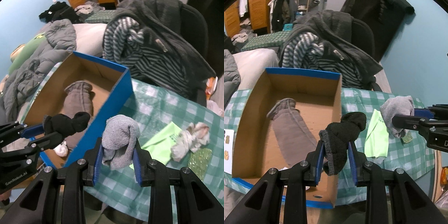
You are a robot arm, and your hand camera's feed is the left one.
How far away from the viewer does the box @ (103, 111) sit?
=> Maybe 24.2 centimeters.
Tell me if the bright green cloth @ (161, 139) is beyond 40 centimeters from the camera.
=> no
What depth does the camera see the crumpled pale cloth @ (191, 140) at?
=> That's 21.6 centimeters.
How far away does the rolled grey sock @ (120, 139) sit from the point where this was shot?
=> About 10.0 centimeters from the camera.
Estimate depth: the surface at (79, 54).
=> The depth is 31.4 centimeters.
